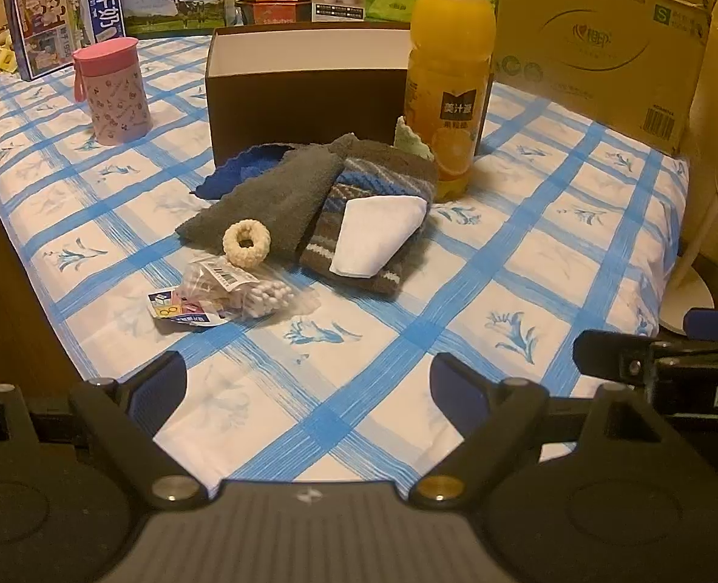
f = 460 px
Prompt: Give the range difference of pixel (303, 15) relative to pixel (275, 527). Use inches. Leave out the unit.
Response: 34.1

Prompt: Between pixel (320, 24) and pixel (78, 154), what's the distance? Use inches. Leave out the unit.
Response: 16.4

Prompt: Depth-wise, which is further back, pixel (320, 24) or pixel (425, 306)?
Response: pixel (320, 24)

Prompt: Say the depth of pixel (78, 154). Use inches. Leave out the unit.
Response: 20.4

Prompt: Pick the farther one: pixel (228, 111) or pixel (615, 46).
Response: pixel (615, 46)

Prompt: Now find how far pixel (303, 15) is from pixel (275, 527). Use inches. Leave out the unit.
Response: 43.5

